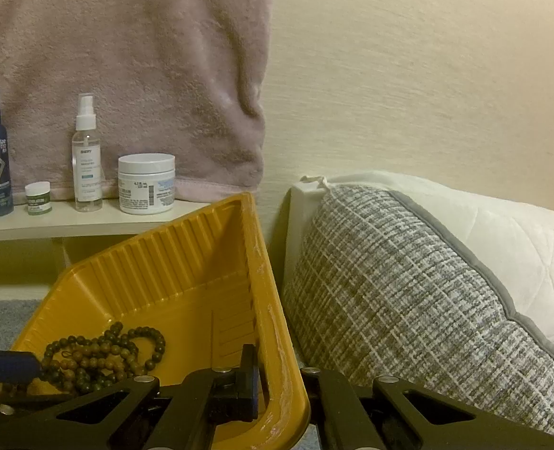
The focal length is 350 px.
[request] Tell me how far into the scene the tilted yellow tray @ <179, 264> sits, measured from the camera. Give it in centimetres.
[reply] Close to 32.8 centimetres.
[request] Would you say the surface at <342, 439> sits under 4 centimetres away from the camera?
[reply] no
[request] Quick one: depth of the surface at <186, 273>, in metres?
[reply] I'd estimate 0.330 metres.
